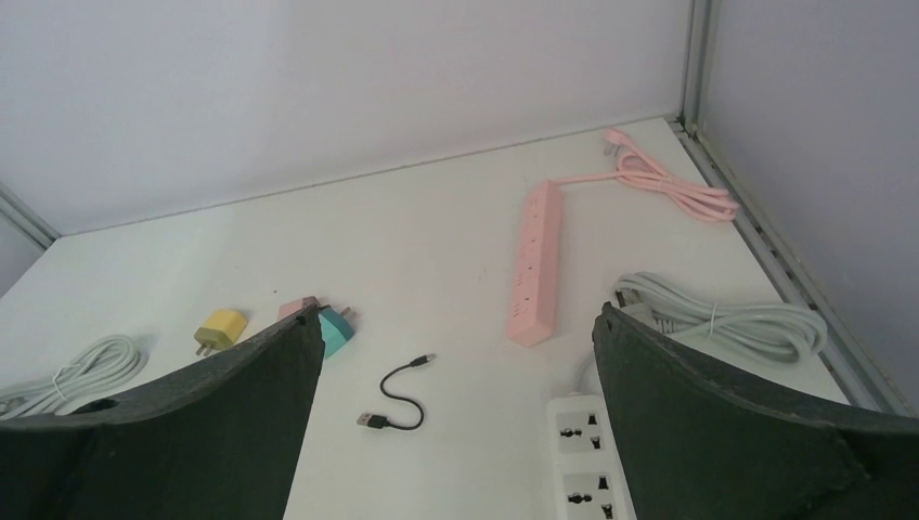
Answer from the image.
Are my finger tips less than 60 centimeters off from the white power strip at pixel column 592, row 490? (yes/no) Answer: yes
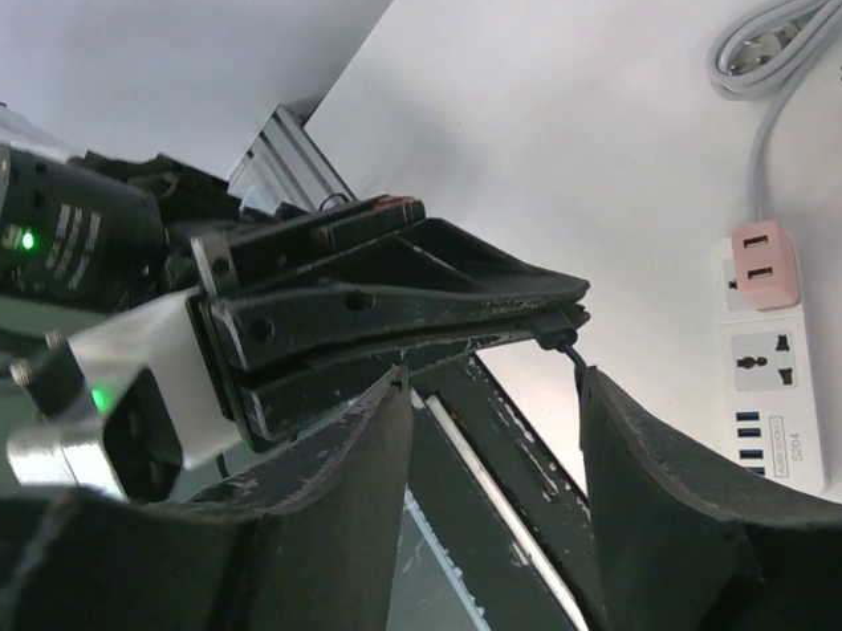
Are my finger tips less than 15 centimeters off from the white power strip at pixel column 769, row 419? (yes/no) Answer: no
